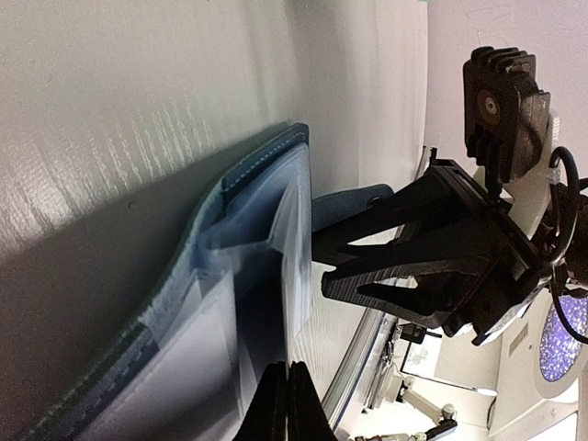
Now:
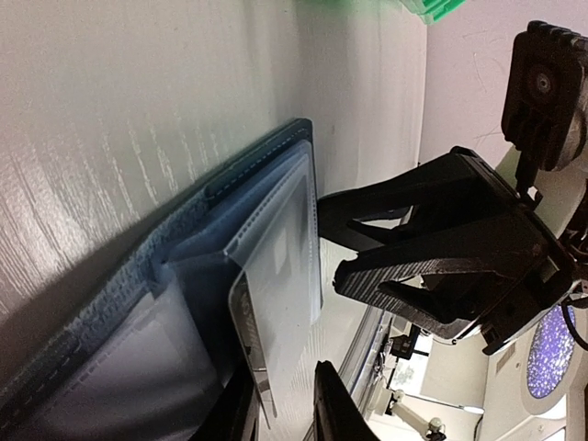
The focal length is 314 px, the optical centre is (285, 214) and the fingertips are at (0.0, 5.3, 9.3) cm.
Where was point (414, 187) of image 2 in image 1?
[394, 212]
